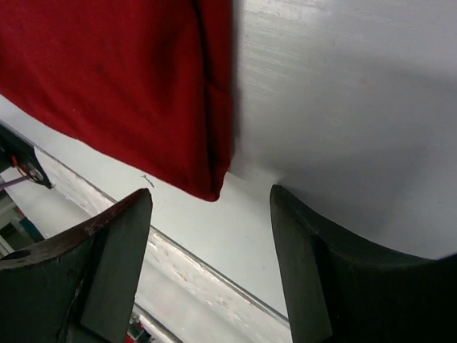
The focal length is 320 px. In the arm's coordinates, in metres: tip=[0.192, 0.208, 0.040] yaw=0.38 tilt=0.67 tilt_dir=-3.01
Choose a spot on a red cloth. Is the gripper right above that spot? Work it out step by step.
Red cloth: at (109, 47)
Going straight down, the gripper lands at: (212, 191)
Gap right in the picture ≈ -0.043 m
Gap up in the picture ≈ 0.063 m
Picture right, in the arm's axes = (cos(yaw), sin(yaw)) = (cos(0.38), sin(0.38)) = (0.929, 0.371)
Picture up, in the arm's axes = (-sin(yaw), cos(yaw)) = (-0.371, 0.929)
Move = gap right × picture right + gap up × picture up = -0.043 × (0.929, 0.371) + 0.063 × (-0.371, 0.929) = (-0.063, 0.043) m
Target = tip + move = (0.192, 0.208) + (-0.063, 0.043) = (0.129, 0.251) m
Length of the move = √((-0.063)² + 0.043²) = 0.076 m
Lined up (within 0.02 m)? 0.076 ≥ 0.02, so no
